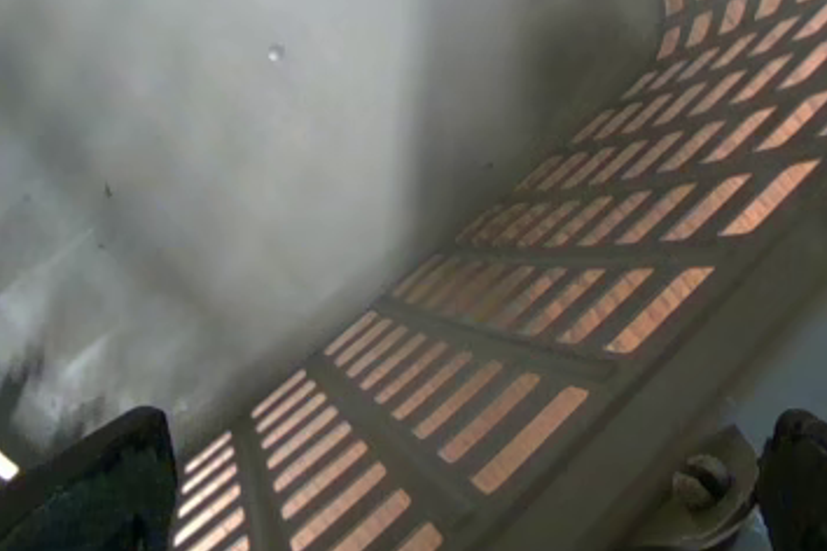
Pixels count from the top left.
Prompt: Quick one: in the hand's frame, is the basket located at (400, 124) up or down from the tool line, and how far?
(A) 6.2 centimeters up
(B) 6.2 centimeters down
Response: B

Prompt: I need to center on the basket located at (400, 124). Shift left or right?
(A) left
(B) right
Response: A

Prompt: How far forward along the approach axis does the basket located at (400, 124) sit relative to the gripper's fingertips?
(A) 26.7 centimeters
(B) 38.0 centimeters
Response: A

